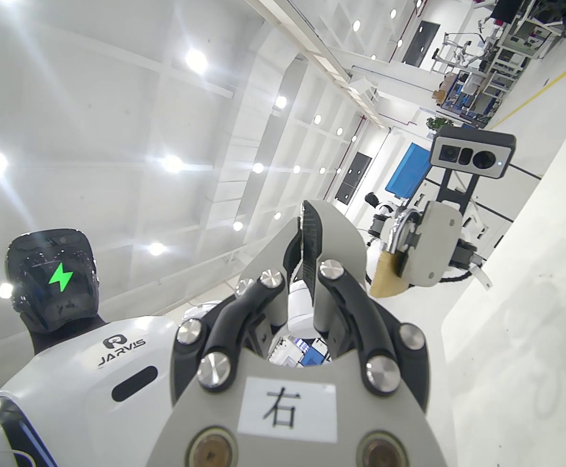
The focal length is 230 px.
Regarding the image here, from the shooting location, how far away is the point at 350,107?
5.997 meters

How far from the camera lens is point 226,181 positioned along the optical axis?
4.137 meters

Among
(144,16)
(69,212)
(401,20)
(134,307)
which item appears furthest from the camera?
(401,20)

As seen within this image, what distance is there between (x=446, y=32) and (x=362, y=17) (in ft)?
9.694

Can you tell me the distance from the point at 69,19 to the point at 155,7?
851mm

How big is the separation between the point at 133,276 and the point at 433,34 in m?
9.113

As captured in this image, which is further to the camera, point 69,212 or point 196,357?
point 69,212

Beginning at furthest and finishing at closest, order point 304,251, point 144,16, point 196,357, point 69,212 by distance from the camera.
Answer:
point 69,212, point 144,16, point 304,251, point 196,357

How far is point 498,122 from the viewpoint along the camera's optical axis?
404.3cm

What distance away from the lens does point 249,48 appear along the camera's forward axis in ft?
10.326

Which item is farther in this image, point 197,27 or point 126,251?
point 126,251

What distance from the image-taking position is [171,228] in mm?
3979

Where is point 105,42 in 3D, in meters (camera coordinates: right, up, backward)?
(-1.818, 1.934, -2.036)

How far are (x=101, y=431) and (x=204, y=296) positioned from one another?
5760 millimetres

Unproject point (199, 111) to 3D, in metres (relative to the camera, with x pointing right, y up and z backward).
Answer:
(-1.216, 1.771, -3.192)

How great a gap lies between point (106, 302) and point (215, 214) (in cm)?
233.5

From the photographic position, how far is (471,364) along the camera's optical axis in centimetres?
37.5

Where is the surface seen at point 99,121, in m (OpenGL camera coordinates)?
(-2.104, 1.270, -2.423)

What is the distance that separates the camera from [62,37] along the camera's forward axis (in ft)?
5.874

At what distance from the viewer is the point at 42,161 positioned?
7.406ft

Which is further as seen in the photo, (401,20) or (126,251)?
(401,20)

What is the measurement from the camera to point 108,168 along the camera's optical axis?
2.769 m

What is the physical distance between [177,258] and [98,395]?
176.00 inches
